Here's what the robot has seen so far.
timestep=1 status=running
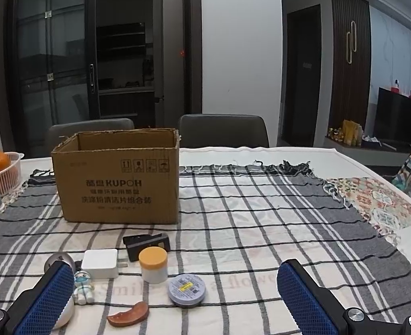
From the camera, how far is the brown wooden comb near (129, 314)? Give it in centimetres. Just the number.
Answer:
25.4
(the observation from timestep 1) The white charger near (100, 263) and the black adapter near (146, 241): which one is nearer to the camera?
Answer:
white charger
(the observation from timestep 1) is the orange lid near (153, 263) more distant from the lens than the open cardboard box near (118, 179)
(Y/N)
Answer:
N
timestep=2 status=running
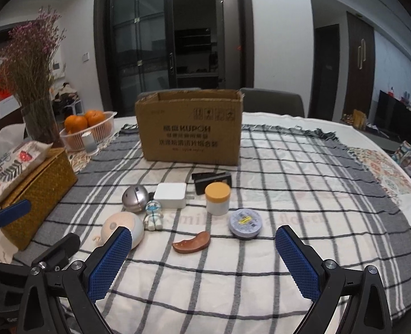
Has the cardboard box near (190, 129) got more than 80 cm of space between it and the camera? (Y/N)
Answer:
N
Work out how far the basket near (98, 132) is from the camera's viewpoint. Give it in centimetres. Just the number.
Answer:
53.9
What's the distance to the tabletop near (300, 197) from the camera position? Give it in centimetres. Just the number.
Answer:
29.9
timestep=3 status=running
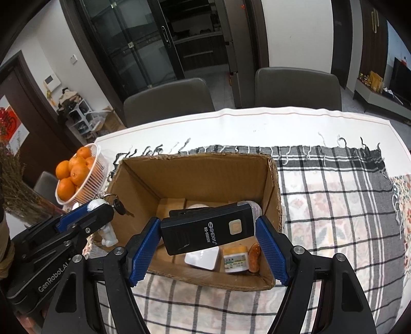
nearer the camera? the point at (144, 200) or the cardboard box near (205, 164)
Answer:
cardboard box near (205, 164)
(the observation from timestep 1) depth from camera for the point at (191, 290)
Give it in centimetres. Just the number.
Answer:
29.1
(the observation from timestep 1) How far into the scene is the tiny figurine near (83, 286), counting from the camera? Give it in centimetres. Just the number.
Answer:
27.4
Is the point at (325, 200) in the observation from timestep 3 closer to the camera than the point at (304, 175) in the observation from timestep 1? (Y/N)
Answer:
Y
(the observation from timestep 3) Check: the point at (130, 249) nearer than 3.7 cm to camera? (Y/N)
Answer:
N
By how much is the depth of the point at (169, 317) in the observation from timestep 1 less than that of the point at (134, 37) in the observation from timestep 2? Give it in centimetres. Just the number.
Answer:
103.2
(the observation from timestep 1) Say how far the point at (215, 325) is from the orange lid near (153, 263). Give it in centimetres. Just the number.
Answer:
11.5
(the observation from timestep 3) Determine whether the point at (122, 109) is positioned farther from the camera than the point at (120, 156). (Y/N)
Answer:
Y
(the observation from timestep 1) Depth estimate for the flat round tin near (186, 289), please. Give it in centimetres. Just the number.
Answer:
29.2
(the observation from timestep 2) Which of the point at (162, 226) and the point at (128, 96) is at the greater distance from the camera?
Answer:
point at (128, 96)
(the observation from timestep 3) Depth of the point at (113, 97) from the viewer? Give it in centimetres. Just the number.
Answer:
130.8
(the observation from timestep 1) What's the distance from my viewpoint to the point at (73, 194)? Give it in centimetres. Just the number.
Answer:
41.1
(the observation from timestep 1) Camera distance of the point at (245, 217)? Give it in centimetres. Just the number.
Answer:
49.0
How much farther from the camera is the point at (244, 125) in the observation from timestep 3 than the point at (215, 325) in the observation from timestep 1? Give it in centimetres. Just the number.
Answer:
17.9
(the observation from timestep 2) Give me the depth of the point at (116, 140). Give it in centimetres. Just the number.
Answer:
56.8
